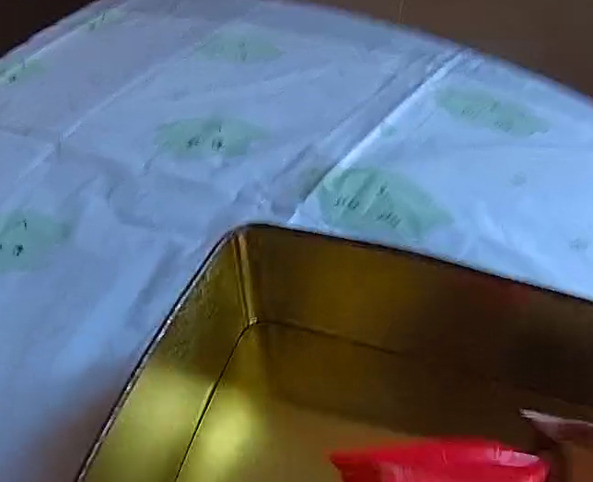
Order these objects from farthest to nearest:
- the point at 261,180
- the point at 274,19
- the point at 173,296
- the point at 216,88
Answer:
the point at 274,19, the point at 216,88, the point at 261,180, the point at 173,296

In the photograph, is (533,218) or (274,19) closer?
(533,218)

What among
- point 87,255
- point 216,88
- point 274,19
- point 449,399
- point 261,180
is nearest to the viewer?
point 449,399

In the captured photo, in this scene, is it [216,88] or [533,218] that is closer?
[533,218]

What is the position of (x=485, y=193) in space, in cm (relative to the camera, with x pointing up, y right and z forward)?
(2.6, 9.4, 27.6)

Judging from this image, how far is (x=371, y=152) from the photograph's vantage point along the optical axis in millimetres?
299

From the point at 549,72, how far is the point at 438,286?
1.255m

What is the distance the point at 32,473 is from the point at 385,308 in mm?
143

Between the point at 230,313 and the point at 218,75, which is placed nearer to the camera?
the point at 230,313

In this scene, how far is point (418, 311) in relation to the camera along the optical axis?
0.187 metres

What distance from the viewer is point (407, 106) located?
336 millimetres

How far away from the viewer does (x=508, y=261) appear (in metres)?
0.241

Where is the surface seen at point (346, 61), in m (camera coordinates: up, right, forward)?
(0.126, 0.029, 0.381)

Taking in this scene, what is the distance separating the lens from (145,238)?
26.2 centimetres

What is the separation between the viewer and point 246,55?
0.394 m

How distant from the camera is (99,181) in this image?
0.298m

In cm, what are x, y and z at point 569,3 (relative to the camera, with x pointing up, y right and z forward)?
(57.5, 56.0, 110.3)

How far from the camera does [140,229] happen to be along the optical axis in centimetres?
26.6

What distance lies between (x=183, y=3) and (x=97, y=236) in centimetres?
31.1

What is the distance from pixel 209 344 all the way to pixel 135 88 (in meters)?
0.245

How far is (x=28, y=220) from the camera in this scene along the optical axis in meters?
0.282

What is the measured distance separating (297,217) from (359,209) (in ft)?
0.095

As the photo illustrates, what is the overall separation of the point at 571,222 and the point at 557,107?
0.406 ft
